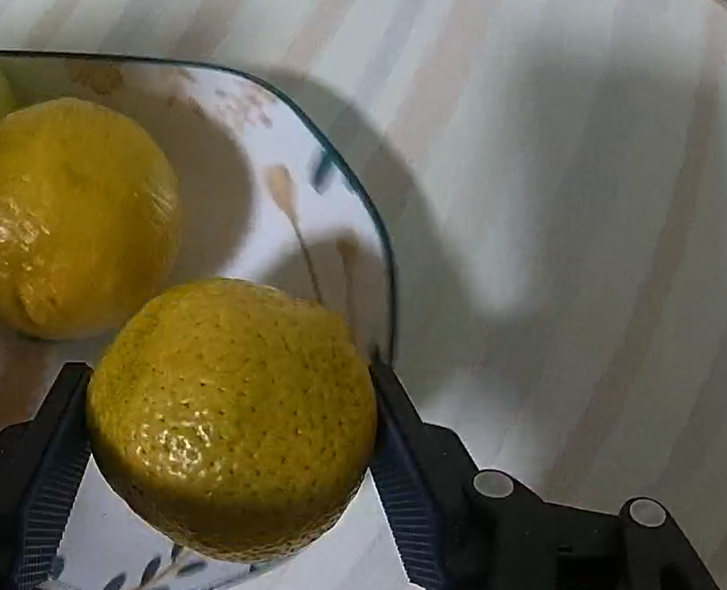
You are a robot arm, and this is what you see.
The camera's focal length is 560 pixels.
Query: Would you say the point at [663, 462] is behind the point at [479, 518], depth-wise, from the camera's view?
Result: yes
Query: Distance from camera to the point at [326, 42]: does it exceed 7 cm?
Result: yes
Query: depth check: the point at [138, 321] vs the point at [578, 315], which is farther
Result: point at [578, 315]
Query: Report the point-to-point distance between the point at [138, 321] and the point at [479, 518]. Give it in cm. A rough figure will do. Leave out the unit.
Result: 7
Query: How far is the point at [578, 315] to the point at [663, 462] (cm)? A rough figure will do. Leave out the unit.
Result: 6
Query: In this photo, does the point at [394, 312] lie less than 6.1 cm from the point the shot was taken from?
Result: no
Query: Give me the range from the camera to the point at [518, 301]. Give it in cm. A rough figure will do. Leave out the unit.
Result: 17
